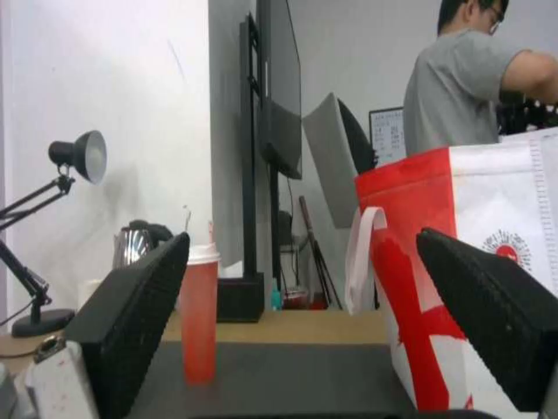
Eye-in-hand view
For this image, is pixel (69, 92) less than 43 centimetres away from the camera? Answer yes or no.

no

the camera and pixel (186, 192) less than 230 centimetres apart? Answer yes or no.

yes

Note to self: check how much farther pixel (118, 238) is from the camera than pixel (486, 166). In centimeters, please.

58.1

